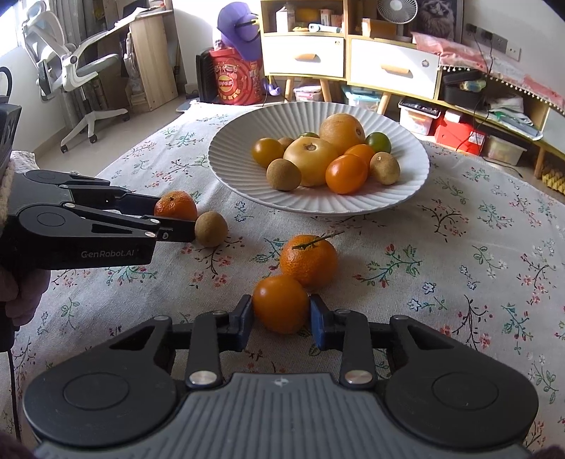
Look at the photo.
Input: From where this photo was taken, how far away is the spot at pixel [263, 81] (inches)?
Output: Approx. 48.4 inches
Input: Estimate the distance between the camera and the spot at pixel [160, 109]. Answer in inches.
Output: Approx. 57.0 inches
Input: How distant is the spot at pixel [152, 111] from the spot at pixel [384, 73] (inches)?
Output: Approx. 55.5 inches
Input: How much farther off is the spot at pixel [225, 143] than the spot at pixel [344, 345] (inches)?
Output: Approx. 6.7 inches
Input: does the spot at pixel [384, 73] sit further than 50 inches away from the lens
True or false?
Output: False
